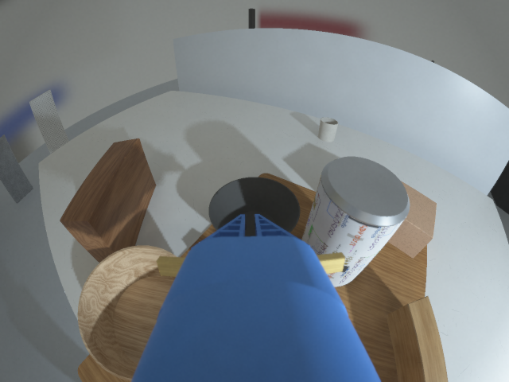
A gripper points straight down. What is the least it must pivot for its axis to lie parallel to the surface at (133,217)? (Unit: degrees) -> About 0°.
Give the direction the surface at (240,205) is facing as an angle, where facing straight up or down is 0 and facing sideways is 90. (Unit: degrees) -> About 59°.
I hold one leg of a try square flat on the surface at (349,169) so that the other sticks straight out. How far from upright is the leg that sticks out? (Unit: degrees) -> About 0°.
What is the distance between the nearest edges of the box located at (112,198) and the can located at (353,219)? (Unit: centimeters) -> About 19.2 centimetres.
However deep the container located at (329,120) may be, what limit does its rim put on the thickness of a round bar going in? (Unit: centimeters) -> About 3.6 centimetres.
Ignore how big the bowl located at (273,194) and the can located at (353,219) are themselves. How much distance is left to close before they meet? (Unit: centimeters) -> About 0.9 centimetres.
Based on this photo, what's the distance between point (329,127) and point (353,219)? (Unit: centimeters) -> About 31.3 centimetres.
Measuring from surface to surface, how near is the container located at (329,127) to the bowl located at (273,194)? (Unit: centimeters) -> About 21.8 centimetres.
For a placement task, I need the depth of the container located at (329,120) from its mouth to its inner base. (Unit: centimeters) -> About 3.9 centimetres.
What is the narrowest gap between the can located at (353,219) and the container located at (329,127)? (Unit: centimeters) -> About 23.3 centimetres.
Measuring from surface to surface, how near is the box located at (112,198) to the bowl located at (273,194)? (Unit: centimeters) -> About 10.2 centimetres.
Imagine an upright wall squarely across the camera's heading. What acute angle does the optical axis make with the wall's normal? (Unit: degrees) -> About 43°.
